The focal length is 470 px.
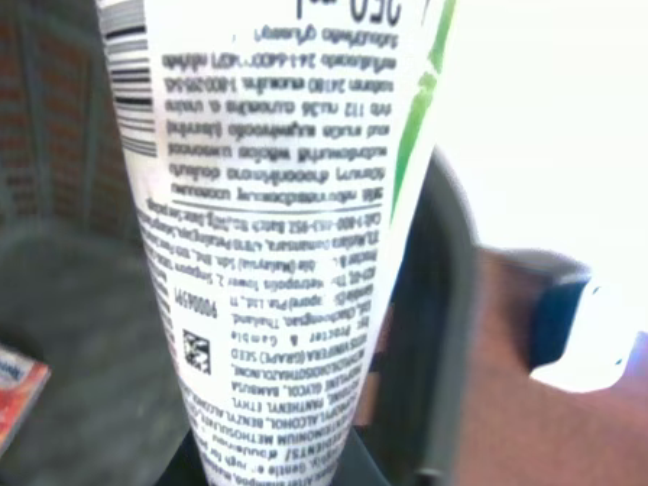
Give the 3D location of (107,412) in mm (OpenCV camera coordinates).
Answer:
(-171, 134, 354)

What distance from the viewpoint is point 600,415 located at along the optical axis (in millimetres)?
644

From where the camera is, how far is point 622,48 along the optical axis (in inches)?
14.23

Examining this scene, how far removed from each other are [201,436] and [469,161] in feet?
1.59

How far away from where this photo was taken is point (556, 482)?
578 millimetres

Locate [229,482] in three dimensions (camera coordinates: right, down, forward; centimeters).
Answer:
(-1.3, 3.3, 6.4)

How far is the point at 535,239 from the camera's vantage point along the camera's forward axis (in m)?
0.61

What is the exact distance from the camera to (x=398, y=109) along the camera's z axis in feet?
0.18

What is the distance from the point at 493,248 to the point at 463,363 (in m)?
0.47

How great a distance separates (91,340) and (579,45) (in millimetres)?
440

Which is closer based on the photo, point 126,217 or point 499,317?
point 126,217

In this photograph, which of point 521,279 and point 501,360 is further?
point 521,279

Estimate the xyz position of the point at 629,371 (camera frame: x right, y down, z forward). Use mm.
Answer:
(424, 179, 695)

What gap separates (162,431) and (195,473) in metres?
0.35

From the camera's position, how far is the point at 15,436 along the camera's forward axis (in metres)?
0.32

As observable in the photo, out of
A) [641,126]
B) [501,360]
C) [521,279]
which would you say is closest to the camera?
[641,126]

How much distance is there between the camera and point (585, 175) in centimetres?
48.4

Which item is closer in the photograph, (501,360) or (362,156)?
(362,156)

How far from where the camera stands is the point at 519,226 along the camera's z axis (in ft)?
1.94

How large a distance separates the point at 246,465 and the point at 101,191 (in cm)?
30.4

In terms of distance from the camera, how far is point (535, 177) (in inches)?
19.80

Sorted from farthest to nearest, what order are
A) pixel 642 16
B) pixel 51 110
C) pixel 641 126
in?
1. pixel 641 126
2. pixel 642 16
3. pixel 51 110

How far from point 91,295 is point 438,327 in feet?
0.95
